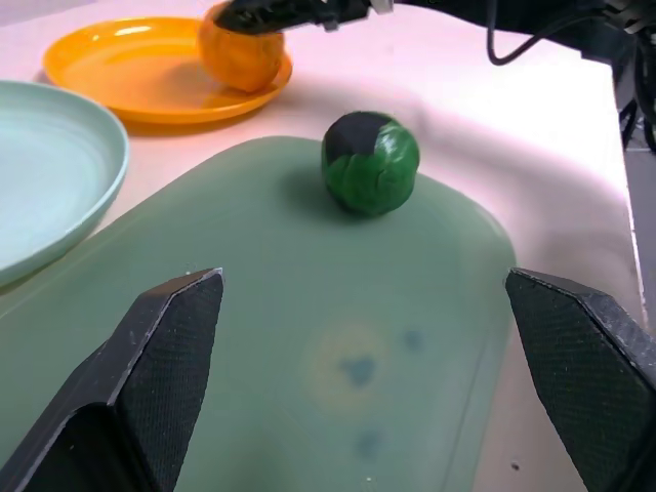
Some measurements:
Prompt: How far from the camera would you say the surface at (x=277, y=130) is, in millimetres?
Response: 322 mm.

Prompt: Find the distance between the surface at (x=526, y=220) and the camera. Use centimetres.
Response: 28 cm.

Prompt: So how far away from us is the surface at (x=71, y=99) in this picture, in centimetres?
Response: 29 cm.

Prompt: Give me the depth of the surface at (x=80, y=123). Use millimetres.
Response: 286 mm.

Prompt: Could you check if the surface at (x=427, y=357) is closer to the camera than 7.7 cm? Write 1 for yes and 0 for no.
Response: 0

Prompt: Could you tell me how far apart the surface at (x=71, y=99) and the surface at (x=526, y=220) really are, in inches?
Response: 13 in.

